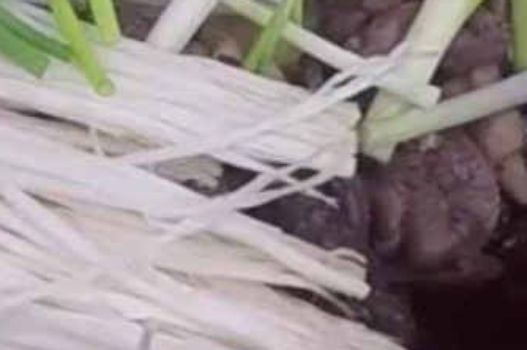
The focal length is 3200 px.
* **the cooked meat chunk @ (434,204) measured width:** 23 mm
